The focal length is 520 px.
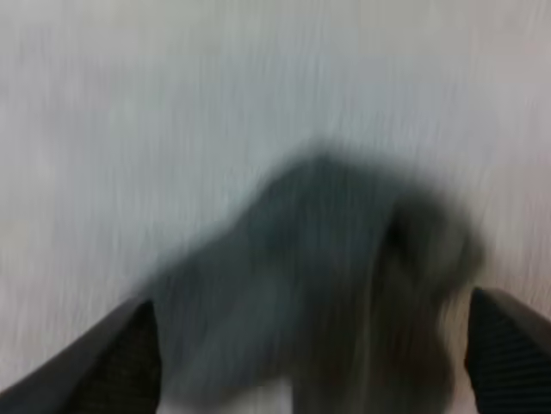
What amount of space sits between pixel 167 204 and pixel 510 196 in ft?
0.67

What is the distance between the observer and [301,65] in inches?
13.15

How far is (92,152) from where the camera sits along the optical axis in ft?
1.21

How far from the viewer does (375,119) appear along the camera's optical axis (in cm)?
31.0

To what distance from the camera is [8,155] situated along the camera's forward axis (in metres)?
0.39

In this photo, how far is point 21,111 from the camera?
1.304 feet

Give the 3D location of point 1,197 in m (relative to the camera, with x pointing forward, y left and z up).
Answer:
(0.385, 0.204, 0.013)

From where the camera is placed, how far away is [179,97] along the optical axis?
35.6 cm

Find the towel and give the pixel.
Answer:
(326, 259)

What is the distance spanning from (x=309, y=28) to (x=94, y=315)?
0.23 metres

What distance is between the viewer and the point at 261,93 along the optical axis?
338 mm

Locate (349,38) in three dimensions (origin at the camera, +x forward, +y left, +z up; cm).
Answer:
(32.8, -4.2, 11.0)

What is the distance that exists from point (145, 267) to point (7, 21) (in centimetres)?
25.0

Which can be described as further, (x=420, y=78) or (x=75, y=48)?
(x=75, y=48)

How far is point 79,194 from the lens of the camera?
36.4 centimetres
